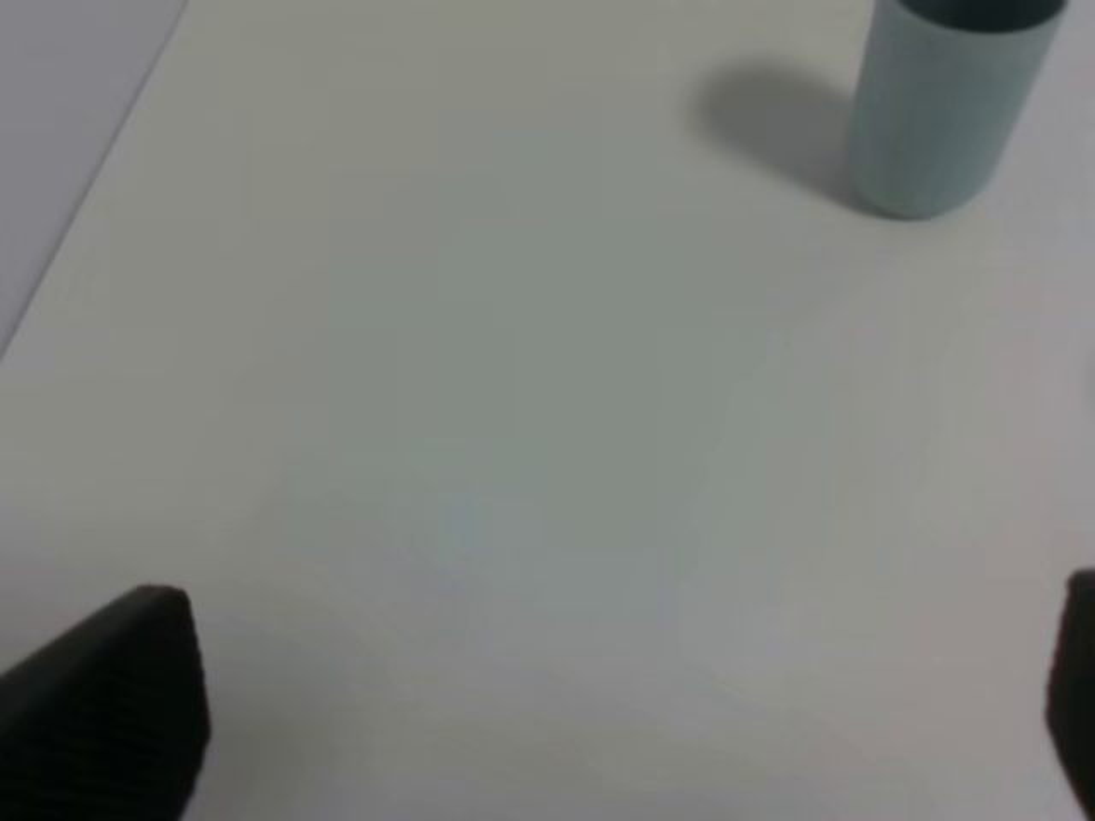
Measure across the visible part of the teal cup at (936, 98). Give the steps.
Actual span ~ 5.8 cm
Edges: (860, 80), (1018, 118)
Apparent span = sqrt((1018 - 860)**2 + (118 - 80)**2) = 163 px
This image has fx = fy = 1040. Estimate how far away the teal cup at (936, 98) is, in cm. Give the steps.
Distance from the camera = focal length * actual span / apparent span = 1040 * 5.8 / 163 = 37.0 cm
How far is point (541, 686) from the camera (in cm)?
32.1
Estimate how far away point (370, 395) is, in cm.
39.4
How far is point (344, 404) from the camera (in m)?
0.392
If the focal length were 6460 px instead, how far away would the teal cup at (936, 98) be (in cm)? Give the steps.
Distance from the camera = focal length * actual span / apparent span = 6460 * 5.8 / 163 = 229.9 cm
